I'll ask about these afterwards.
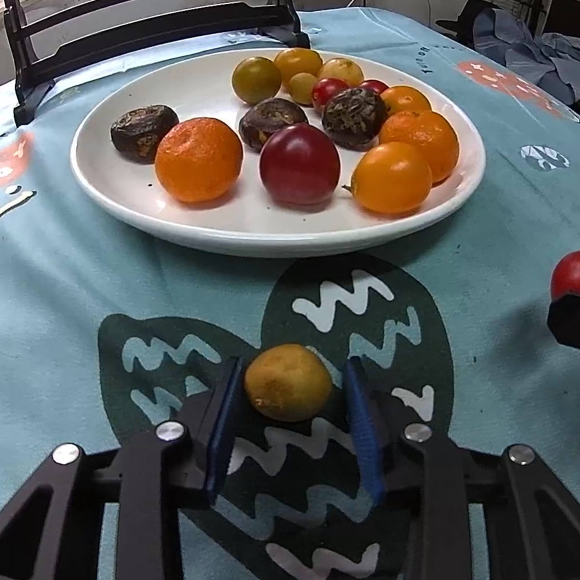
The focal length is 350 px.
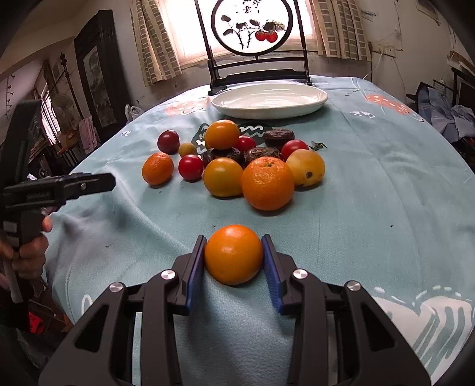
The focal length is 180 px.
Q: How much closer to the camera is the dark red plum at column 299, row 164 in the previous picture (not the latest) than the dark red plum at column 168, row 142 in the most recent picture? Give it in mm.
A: 120 millimeters
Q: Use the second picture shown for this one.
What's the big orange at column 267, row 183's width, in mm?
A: 44 millimeters
